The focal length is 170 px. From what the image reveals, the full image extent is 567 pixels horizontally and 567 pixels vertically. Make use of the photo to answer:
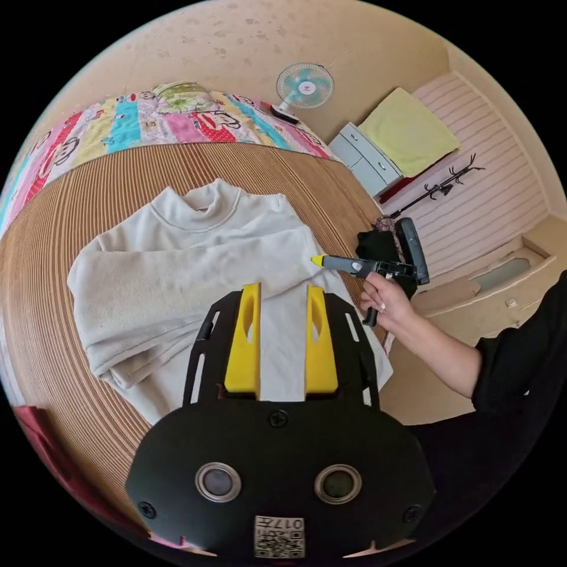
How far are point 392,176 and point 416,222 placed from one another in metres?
0.800

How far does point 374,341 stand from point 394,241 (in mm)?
568

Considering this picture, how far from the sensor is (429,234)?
1797mm

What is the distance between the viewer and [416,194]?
1652mm

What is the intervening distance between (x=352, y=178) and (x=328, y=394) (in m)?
1.276

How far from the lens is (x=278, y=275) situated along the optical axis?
0.346 m

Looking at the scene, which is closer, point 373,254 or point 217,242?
point 217,242

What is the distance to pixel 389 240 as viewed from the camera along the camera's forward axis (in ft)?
2.260

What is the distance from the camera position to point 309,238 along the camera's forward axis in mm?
400

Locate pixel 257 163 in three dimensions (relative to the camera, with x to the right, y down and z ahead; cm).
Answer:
(-10.4, -44.4, 48.4)

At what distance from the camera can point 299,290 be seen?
376 millimetres

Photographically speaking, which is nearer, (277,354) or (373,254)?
(277,354)

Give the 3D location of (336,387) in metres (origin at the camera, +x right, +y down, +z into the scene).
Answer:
(0.021, 0.042, 0.062)

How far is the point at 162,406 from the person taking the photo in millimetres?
168

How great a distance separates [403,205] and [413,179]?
1.347ft

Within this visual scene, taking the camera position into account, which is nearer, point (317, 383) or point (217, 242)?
point (317, 383)

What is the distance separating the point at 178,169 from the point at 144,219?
212mm

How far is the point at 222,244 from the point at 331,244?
0.353 m

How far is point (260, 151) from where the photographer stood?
0.525 m

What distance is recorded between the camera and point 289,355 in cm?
31.4

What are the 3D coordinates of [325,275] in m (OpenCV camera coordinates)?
(0.101, -0.036, 0.424)

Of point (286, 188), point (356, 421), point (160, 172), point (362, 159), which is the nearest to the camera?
point (356, 421)

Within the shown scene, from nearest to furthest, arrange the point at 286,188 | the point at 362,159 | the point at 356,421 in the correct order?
the point at 356,421 < the point at 286,188 < the point at 362,159
